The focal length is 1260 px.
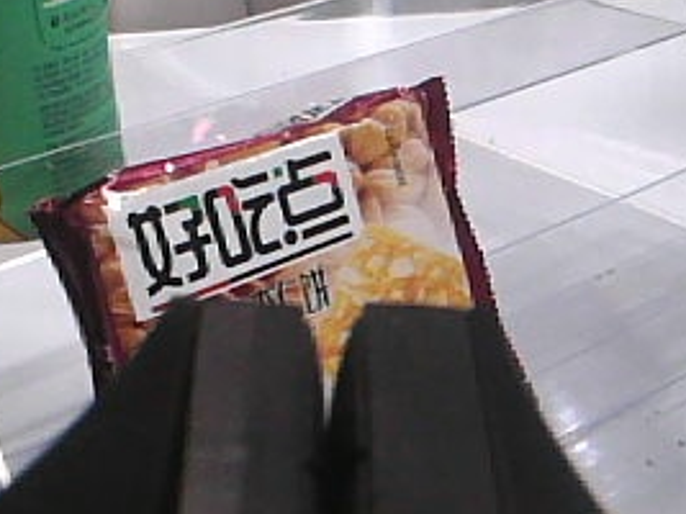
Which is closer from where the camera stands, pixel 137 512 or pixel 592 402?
pixel 137 512

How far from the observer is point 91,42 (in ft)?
1.241

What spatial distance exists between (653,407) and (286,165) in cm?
17.4

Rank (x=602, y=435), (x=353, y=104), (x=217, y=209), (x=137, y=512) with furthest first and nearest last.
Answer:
(x=602, y=435) > (x=353, y=104) > (x=217, y=209) > (x=137, y=512)

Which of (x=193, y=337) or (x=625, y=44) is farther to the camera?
(x=625, y=44)

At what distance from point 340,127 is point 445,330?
28.4cm

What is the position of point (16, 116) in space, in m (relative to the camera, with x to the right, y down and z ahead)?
(-0.097, -0.041, 0.371)

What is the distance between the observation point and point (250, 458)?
0.093m

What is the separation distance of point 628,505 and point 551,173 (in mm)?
267

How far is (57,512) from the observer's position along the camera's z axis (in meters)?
0.082

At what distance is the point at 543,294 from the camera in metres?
0.539

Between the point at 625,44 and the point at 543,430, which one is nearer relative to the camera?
the point at 543,430

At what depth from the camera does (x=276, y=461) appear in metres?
0.093

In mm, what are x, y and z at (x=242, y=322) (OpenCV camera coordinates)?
(-9, 6, 113)

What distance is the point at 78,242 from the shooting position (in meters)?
0.352

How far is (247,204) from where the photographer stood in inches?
14.67

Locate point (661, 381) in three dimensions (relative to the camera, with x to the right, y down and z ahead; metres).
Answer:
(0.118, 0.045, 0.478)

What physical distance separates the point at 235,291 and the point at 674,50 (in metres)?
0.521

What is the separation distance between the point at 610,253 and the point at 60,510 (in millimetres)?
508

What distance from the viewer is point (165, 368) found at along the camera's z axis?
10.4 cm

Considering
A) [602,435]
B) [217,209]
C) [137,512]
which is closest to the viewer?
[137,512]

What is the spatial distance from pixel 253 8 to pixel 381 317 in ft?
3.115

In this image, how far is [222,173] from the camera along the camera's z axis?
368 millimetres
